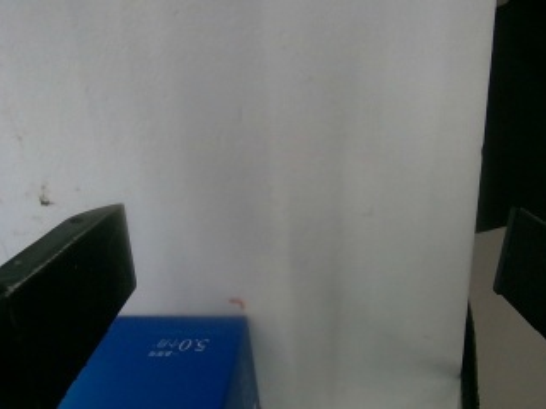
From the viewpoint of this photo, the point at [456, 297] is 225 millimetres away.
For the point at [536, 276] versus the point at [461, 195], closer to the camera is the point at [536, 276].
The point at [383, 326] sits 237 millimetres from the camera.
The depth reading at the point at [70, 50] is 196 millimetres.
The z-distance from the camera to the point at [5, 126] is 215 millimetres.
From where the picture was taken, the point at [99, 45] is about 194 millimetres away.
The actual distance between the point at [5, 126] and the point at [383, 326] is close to 258 millimetres.
